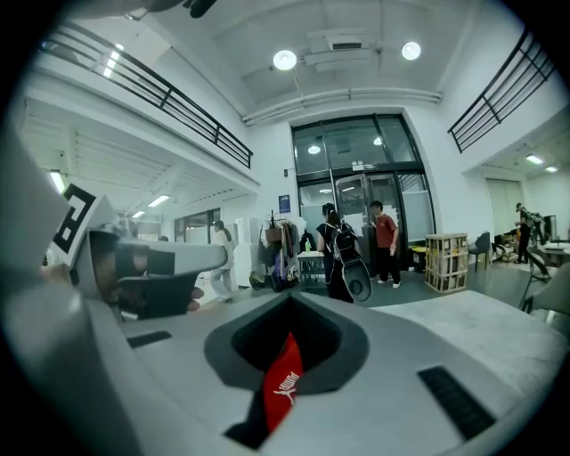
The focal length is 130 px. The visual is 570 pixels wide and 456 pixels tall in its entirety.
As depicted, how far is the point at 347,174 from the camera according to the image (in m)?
3.141

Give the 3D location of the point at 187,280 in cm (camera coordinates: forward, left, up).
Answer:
(10.7, 9.8, -5.2)

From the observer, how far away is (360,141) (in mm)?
3160

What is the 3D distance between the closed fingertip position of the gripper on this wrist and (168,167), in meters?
3.179

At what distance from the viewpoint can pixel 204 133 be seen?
2117mm

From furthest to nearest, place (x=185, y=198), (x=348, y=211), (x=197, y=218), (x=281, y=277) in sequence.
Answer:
(x=197, y=218) > (x=185, y=198) > (x=348, y=211) > (x=281, y=277)

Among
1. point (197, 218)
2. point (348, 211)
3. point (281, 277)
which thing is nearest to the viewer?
point (281, 277)

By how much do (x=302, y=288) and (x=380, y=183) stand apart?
311.6 centimetres

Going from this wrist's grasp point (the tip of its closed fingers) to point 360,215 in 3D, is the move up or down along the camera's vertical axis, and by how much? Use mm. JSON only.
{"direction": "up", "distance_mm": 358}

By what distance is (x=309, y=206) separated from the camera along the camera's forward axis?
11.545 ft

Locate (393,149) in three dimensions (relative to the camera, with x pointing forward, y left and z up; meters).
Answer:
(2.859, -2.861, 2.167)

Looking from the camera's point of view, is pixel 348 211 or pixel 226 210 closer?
pixel 348 211

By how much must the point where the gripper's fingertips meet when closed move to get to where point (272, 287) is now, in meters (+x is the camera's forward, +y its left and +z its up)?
(2.609, 0.345, -1.219)

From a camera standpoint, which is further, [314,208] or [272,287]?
[314,208]

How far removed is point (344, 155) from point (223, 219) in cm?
394.4

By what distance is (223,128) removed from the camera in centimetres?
249.1

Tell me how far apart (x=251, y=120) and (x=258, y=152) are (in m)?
1.154

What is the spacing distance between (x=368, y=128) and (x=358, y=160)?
3.970ft

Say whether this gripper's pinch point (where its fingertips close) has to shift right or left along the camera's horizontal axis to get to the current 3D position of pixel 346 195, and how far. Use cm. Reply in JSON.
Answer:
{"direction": "right", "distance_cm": 142.9}

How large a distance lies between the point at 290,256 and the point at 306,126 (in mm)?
3901

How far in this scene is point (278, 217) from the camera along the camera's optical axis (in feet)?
10.940

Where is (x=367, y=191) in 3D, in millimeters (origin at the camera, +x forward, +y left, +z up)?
(3036, -1946, 915)

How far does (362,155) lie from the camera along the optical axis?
3127mm

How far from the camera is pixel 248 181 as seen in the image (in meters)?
3.117

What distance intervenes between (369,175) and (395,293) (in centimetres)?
276.3

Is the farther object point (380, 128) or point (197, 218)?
point (197, 218)

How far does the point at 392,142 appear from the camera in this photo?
2.864 meters
